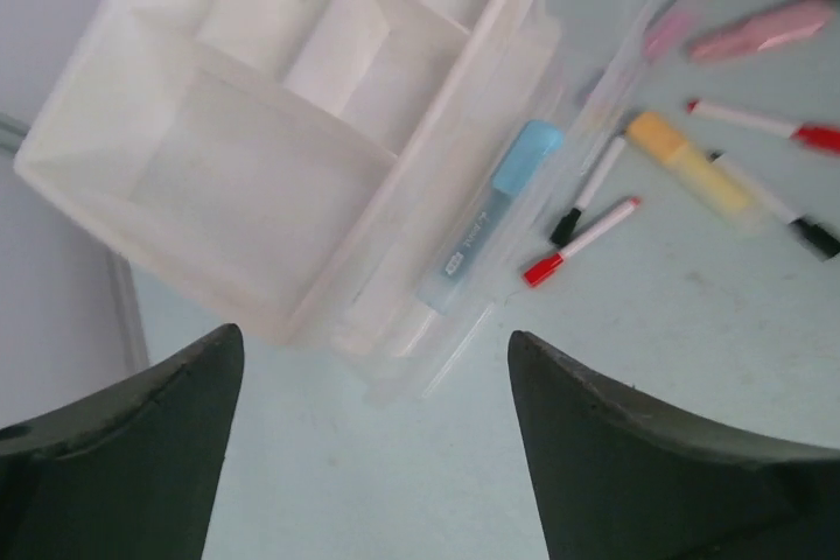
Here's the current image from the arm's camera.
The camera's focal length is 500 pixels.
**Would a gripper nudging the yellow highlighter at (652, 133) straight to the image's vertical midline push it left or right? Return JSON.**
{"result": "left"}

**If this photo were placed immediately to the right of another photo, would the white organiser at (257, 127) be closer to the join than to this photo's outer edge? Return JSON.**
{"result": "yes"}

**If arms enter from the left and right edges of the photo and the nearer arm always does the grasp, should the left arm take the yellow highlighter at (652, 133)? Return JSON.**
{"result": "no"}

